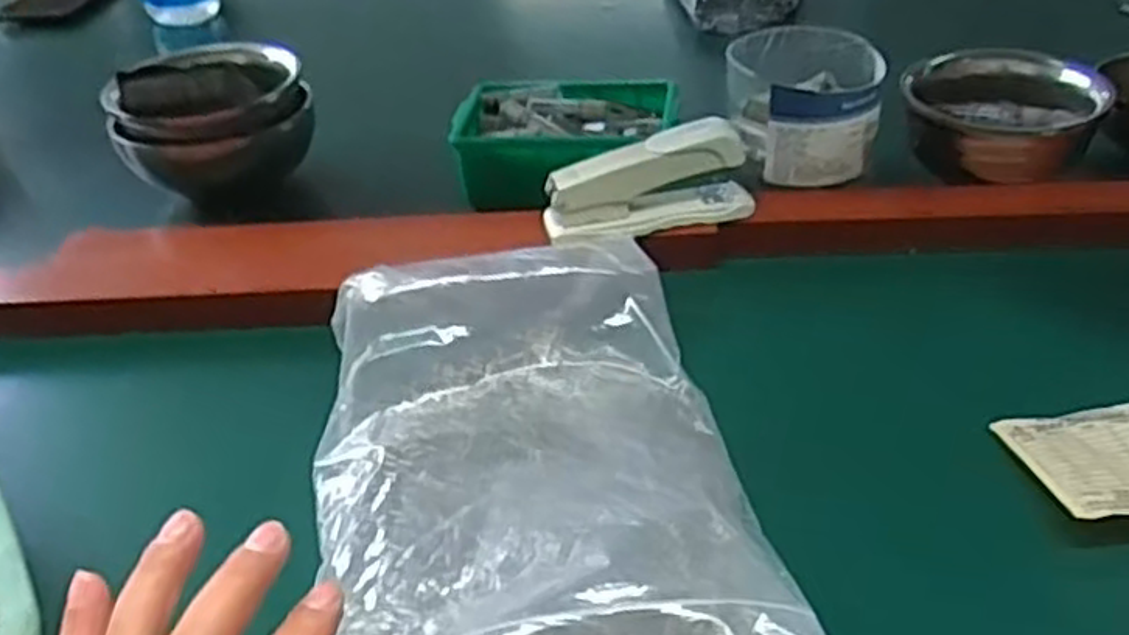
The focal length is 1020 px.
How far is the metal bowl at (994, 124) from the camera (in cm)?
66.4
